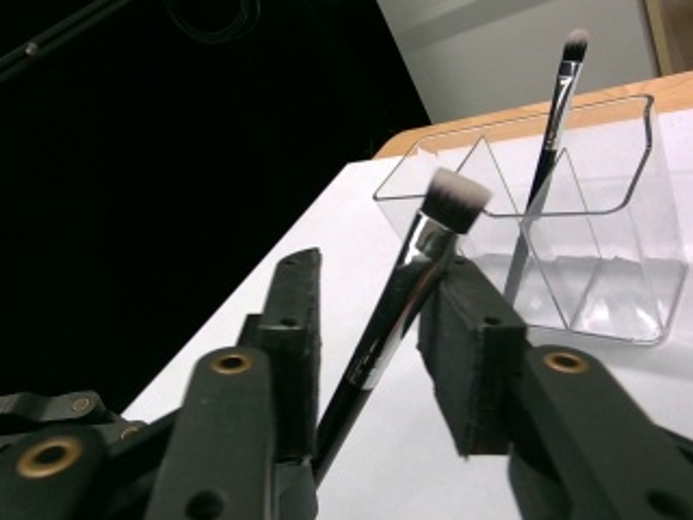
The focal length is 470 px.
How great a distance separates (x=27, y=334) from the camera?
955mm

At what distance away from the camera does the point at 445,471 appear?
0.236 meters

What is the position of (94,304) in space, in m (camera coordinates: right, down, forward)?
(-0.566, 0.100, 1.035)

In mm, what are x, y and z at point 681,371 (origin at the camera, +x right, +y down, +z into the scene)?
(149, 50, 213)

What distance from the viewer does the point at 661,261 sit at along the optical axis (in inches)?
8.59

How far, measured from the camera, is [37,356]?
0.972 meters

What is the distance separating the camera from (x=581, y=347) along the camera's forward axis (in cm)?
24.7

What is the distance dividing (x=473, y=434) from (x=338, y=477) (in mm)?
213

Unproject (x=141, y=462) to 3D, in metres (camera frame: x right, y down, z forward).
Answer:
(-0.029, 0.029, 0.067)

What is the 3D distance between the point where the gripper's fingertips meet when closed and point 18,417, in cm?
10.6

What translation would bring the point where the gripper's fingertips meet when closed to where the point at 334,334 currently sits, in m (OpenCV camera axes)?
(-0.015, 0.051, 0.252)

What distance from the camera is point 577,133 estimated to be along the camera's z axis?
0.234 metres

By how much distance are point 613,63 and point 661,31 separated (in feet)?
0.402

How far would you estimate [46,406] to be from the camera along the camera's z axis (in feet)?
0.441

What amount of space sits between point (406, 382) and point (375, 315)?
0.685 ft

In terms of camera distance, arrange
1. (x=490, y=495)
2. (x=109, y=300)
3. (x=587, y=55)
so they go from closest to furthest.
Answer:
(x=490, y=495) < (x=109, y=300) < (x=587, y=55)

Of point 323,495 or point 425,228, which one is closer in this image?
point 425,228

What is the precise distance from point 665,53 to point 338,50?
2.920 feet

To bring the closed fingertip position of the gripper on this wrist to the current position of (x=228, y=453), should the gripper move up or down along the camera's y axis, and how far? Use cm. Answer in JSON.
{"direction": "down", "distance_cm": 1.7}

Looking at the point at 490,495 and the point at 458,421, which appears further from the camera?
the point at 490,495

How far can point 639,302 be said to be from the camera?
0.215 meters

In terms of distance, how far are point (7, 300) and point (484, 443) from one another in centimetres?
111.3

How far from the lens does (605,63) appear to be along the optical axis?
4.335 feet

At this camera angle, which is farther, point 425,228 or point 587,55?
point 587,55

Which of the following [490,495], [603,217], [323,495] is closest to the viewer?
[603,217]

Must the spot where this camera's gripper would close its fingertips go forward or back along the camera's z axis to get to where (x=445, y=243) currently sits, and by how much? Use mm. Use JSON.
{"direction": "back", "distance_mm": 27}

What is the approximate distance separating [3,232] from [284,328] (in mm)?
1084
